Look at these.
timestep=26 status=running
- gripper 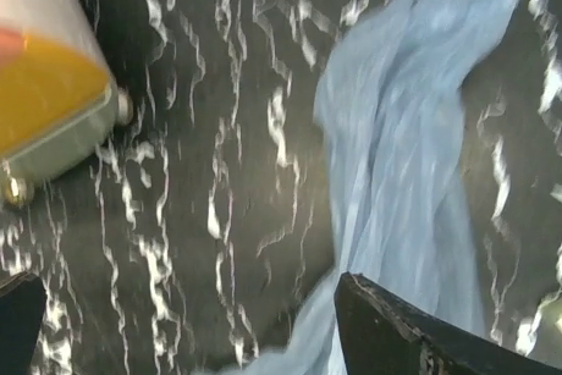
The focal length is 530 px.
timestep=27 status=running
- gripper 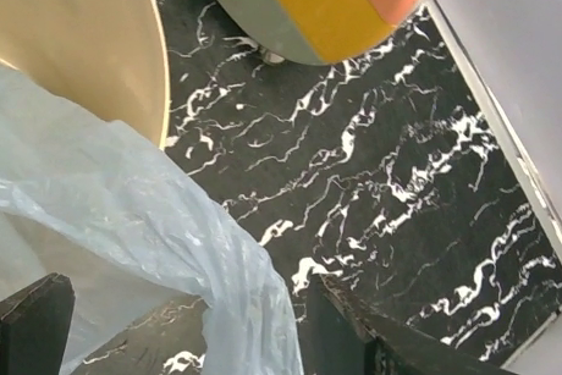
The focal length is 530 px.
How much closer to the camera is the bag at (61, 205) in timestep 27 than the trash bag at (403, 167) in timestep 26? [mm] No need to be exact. 124 millimeters
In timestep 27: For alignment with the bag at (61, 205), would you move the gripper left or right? left
